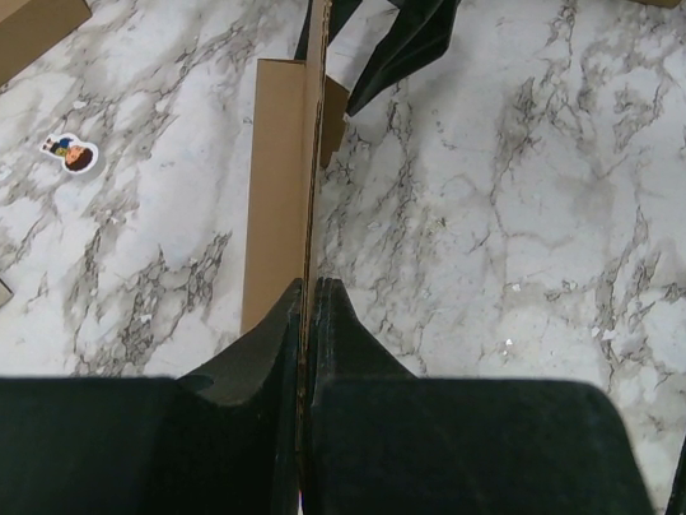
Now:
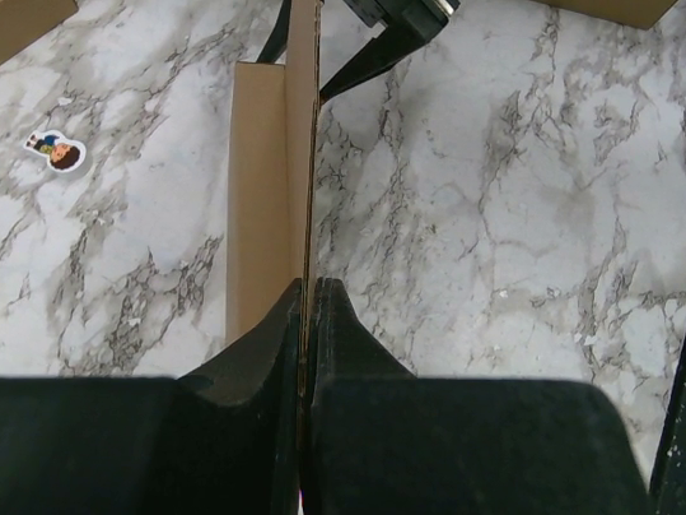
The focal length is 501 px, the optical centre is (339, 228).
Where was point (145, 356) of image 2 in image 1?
[156, 351]
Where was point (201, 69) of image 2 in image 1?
[210, 68]
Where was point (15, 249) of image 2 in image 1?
[34, 248]
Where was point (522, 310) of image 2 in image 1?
[536, 304]
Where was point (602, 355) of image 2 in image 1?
[621, 350]
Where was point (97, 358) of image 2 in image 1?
[110, 354]
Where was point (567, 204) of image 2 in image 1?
[584, 194]
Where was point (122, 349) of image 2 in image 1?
[134, 345]
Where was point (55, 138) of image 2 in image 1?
[69, 140]
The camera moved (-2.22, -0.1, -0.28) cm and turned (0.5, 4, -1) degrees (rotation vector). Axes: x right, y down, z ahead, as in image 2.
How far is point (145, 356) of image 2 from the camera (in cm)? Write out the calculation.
Match in image 1: (156, 351)
Lens distortion: small
With the camera's turn undone = (156, 351) rotated by (-0.5, -4, 1) degrees = (113, 356)
Disparity in x = 113 − 145 = -32 px
Pixels from centre = 113 − 339 = -226 px
Depth = (focal length × move right − pixels from centre × move ahead) ÷ disparity = (501 × (-2.22) − (-226) × (-0.28)) ÷ (-32) = (-1112.22 − 63.28) ÷ (-32) = -1175.5 ÷ (-32) = 36.7 cm
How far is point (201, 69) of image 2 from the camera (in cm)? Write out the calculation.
Match in image 1: (210, 68)
Lens distortion: small
With the camera's turn undone = (210, 68) rotated by (-0.5, -4, 1) degrees = (175, 67)
Disparity in x = 175 − 201 = -26 px
Pixels from centre = 175 − 339 = -164 px
Depth = (focal length × move right − pixels from centre × move ahead) ÷ disparity = (501 × (-2.22) − (-164) × (-0.28)) ÷ (-26) = (-1112.22 − 45.92) ÷ (-26) = -1158.14 ÷ (-26) = 44.5 cm
